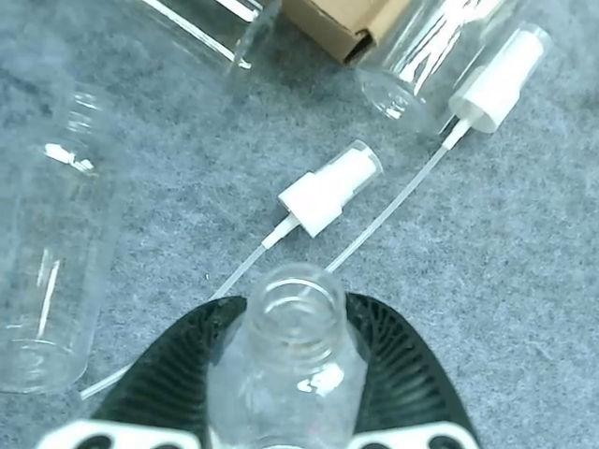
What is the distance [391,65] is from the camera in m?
0.169

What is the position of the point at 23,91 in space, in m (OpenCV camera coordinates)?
(-0.114, -0.053, 0.167)

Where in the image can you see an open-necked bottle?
(294,373)

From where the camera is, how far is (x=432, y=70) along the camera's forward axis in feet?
0.595

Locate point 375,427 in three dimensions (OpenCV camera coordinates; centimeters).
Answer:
(1.2, 3.7, 7.8)

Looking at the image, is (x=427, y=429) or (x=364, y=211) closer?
(x=427, y=429)

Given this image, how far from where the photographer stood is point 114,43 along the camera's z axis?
0.168 metres

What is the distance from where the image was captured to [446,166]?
189 mm

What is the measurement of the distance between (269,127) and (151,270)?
0.080 m

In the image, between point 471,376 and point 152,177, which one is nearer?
point 152,177

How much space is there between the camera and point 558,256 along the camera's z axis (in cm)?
20.1

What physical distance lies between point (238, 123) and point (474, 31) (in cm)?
10.8

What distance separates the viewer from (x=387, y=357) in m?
0.094

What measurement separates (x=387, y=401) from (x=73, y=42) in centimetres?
17.3

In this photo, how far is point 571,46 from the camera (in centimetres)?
18.6

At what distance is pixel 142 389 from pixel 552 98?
0.647 feet

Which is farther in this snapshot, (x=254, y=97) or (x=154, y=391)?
(x=254, y=97)

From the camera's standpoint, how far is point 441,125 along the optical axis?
0.185 meters
